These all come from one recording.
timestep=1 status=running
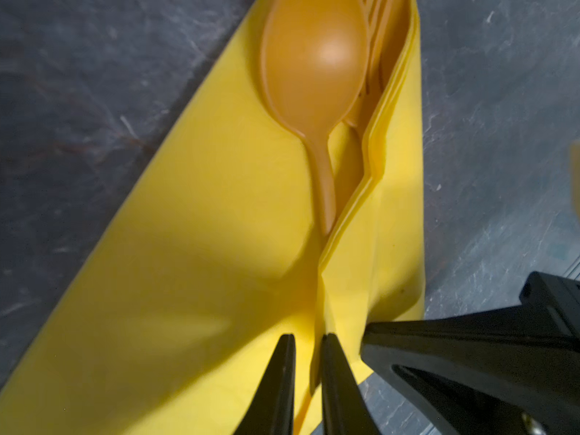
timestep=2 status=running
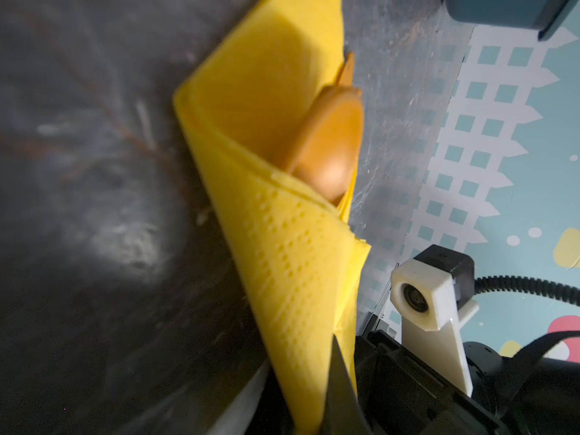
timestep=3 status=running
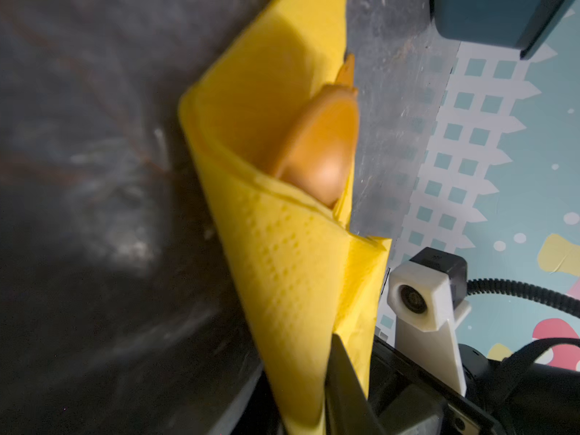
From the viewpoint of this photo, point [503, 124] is 45 cm away.
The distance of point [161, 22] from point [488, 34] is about 20 cm.
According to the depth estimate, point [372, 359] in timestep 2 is 18 cm from the camera.
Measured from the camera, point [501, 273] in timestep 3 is 49 cm away.
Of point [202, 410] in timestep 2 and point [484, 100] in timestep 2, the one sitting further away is point [484, 100] in timestep 2.
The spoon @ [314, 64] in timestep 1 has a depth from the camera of 8 cm.
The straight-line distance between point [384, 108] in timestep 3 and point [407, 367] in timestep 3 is 17 cm.
